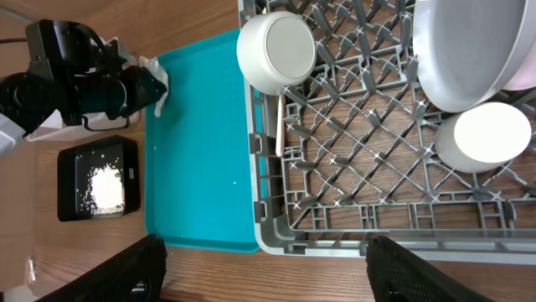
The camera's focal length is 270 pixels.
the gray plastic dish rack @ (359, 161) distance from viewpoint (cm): 40.4
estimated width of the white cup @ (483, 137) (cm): 5.9
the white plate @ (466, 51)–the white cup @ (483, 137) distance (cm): 9.3
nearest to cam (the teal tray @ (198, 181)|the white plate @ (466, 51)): white plate
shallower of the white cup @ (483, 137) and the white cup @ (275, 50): white cup @ (483, 137)
